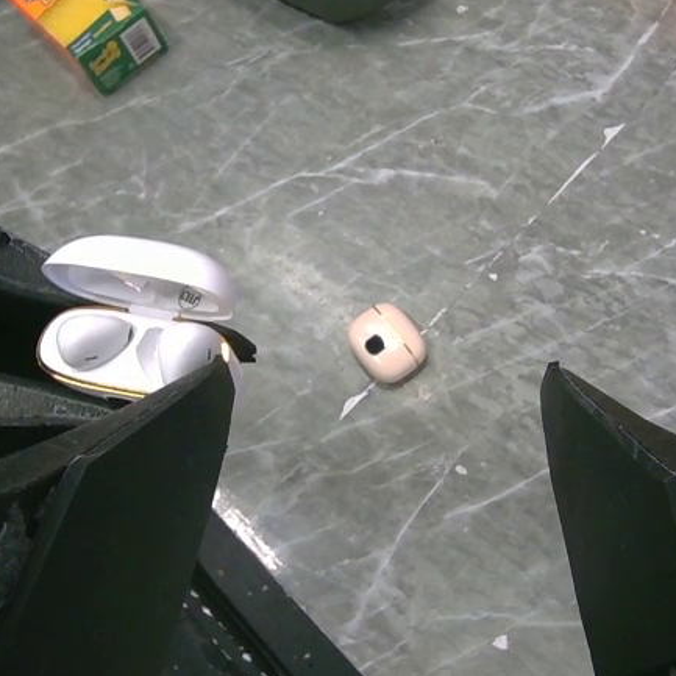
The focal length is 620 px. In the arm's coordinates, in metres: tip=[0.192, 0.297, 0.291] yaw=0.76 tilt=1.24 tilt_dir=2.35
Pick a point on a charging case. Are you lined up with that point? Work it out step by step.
Charging case: at (152, 283)
Going straight down, the gripper lands at: (423, 479)
Offset right in the image ≈ -0.061 m
Offset up in the image ≈ 0.026 m
Image right, in the arm's axes = (cos(yaw), sin(yaw)) = (cos(0.76), sin(0.76)) = (0.725, 0.689)
Image up, in the arm's axes = (-sin(yaw), cos(yaw)) = (-0.689, 0.725)
Move = offset right × image right + offset up × image up = -0.061 × (0.725, 0.689) + 0.026 × (-0.689, 0.725) = (-0.062, -0.023) m
New position = tip + move = (0.192, 0.297) + (-0.062, -0.023) = (0.130, 0.274) m
Distance to move = √((-0.062)² + (-0.023)²) = 0.066 m
Lined up (within 0.02 m)? 0.066 ≥ 0.02, so no
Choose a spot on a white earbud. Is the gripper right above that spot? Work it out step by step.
White earbud: at (89, 339)
Going straight down, the gripper lands at: (423, 479)
Offset right in the image ≈ -0.080 m
Offset up in the image ≈ 0.013 m
Image right, in the arm's axes = (cos(yaw), sin(yaw)) = (cos(0.76), sin(0.76)) = (0.725, 0.689)
Image up, in the arm's axes = (-sin(yaw), cos(yaw)) = (-0.689, 0.725)
Move = offset right × image right + offset up × image up = -0.080 × (0.725, 0.689) + 0.013 × (-0.689, 0.725) = (-0.067, -0.046) m
New position = tip + move = (0.192, 0.297) + (-0.067, -0.046) = (0.125, 0.251) m
Distance to move = √((-0.067)² + (-0.046)²) = 0.081 m
Lined up (within 0.02 m)? 0.081 ≥ 0.02, so no
